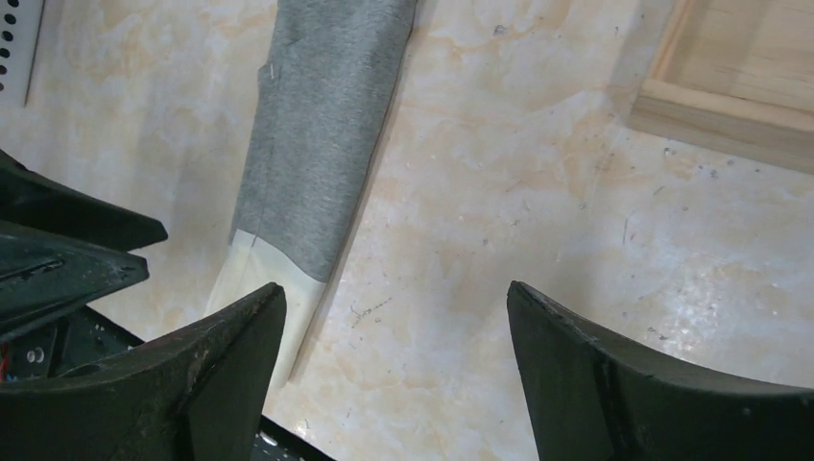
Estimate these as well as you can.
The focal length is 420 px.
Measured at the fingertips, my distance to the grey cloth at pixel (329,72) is 16.8cm.
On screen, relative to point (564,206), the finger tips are lower.
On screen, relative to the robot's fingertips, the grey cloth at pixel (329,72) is higher.
